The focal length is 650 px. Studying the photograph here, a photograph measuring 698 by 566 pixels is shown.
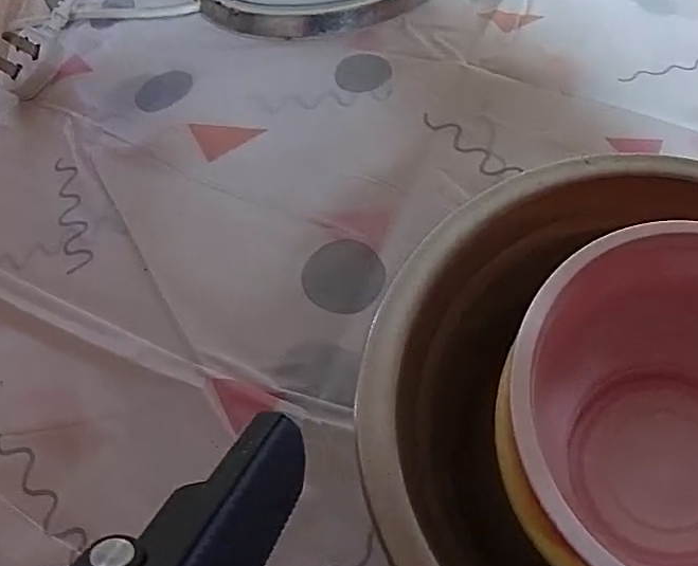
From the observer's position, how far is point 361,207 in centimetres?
25.8

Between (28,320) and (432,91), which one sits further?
(432,91)

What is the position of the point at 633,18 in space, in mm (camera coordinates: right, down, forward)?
(159, -154, 327)

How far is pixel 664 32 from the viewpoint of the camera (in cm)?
31.8

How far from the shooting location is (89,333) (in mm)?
234

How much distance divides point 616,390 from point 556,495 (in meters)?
0.073

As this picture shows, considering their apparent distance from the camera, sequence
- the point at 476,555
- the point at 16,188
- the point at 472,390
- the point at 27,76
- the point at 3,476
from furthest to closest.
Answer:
the point at 27,76, the point at 16,188, the point at 3,476, the point at 472,390, the point at 476,555

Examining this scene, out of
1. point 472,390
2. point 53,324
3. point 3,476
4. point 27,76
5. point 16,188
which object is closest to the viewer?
point 472,390

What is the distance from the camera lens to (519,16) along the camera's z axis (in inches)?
12.95

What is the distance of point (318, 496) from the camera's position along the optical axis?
193 millimetres

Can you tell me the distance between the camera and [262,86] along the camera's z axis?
30.7 cm

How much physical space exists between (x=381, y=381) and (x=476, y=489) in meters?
0.035

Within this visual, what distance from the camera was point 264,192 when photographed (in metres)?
0.267

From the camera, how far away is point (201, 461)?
7.98 inches

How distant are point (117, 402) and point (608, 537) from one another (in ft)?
0.541

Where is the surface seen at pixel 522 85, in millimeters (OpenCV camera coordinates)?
(81, -96, 295)

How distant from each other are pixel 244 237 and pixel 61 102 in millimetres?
151

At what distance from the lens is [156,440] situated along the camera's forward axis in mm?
208

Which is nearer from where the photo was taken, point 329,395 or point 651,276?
point 651,276

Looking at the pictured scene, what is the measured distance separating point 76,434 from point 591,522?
170 millimetres

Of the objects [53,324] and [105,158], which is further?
[105,158]

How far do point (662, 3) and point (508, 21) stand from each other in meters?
0.106

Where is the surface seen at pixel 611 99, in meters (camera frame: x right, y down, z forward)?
(0.124, -0.089, 0.285)
